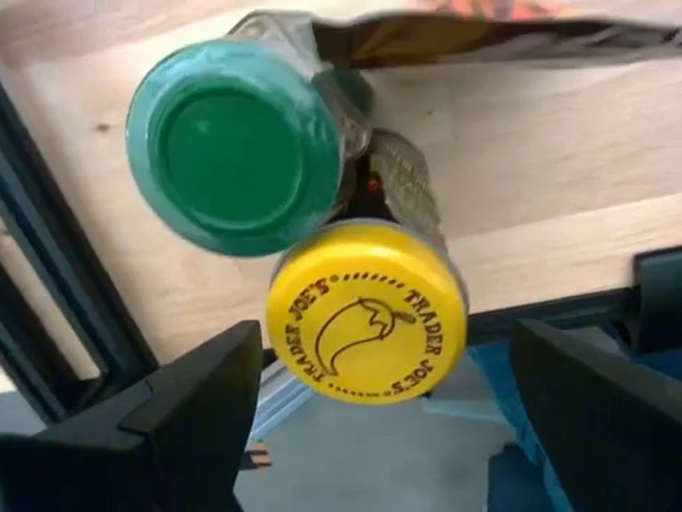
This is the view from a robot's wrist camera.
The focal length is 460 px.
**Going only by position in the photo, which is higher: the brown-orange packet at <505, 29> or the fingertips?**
In the photo, the brown-orange packet at <505, 29> appears higher than the fingertips.

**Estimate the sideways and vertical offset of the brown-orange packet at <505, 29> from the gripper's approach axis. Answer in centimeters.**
The gripper should go 5.2 cm right and 7.8 cm up.

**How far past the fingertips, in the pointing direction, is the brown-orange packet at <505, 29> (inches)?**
Approx. 3.7 in.

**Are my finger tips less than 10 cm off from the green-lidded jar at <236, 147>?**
yes

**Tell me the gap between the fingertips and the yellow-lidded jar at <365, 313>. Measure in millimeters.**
The yellow-lidded jar at <365, 313> is 11 mm away.

